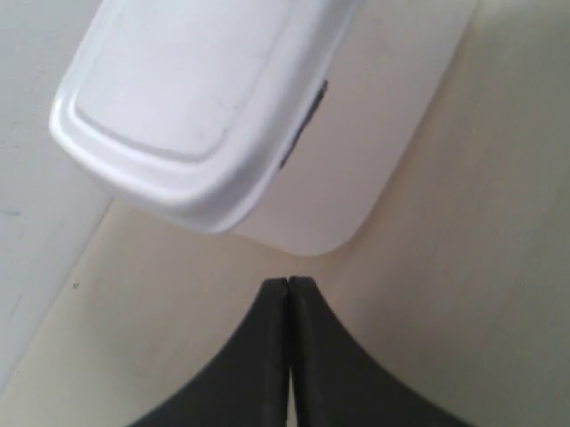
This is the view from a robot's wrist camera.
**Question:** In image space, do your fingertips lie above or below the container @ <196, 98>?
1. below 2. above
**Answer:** 1.

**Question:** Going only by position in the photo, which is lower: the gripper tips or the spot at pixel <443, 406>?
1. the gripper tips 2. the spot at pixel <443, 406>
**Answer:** 2.

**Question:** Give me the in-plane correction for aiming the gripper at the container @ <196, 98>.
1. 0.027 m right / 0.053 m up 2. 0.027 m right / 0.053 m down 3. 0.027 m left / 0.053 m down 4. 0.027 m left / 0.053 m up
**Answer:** 4.

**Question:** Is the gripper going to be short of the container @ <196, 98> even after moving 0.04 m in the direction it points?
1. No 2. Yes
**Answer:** 1.

